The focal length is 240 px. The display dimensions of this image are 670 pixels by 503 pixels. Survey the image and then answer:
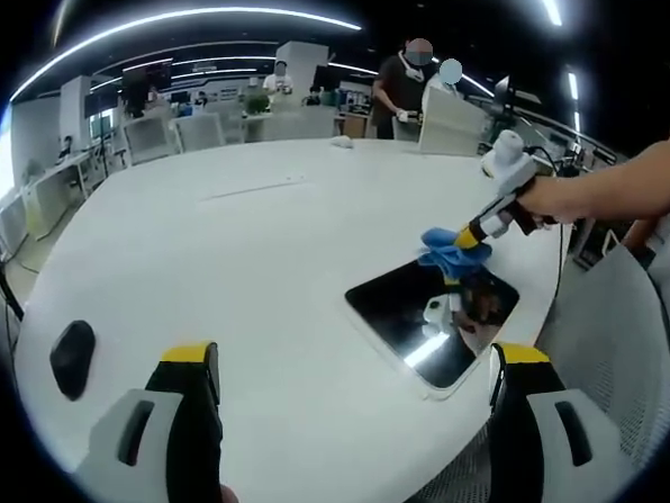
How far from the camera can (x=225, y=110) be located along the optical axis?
2390 millimetres

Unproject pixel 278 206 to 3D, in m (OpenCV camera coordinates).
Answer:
(-0.129, -0.101, 0.522)

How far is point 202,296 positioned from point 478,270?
1.461 ft

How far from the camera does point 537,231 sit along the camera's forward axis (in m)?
0.598

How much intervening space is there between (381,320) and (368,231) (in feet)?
0.729

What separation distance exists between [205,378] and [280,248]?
32.2 centimetres

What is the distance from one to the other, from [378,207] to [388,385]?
0.431m

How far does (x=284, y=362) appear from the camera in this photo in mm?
222

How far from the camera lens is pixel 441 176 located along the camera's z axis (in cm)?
92.4

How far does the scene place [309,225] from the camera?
0.457 m

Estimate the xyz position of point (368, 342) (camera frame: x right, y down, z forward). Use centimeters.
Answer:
(3.6, 10.1, 24.9)

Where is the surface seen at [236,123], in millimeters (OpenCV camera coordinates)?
(-1244, -1574, 2468)

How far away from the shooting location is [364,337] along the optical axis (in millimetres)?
256

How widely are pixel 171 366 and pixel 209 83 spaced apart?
5.618 m

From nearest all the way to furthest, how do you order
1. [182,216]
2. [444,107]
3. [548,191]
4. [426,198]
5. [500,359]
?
[500,359]
[548,191]
[182,216]
[426,198]
[444,107]

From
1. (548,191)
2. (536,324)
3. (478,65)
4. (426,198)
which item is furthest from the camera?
(478,65)

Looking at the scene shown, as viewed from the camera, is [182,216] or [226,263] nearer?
[226,263]

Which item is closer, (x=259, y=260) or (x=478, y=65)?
(x=259, y=260)

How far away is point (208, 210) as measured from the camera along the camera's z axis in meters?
0.485

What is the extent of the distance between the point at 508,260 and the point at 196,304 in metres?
0.579

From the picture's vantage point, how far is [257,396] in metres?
0.187

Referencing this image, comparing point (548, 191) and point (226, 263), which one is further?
point (226, 263)

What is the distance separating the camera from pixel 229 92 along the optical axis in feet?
12.593
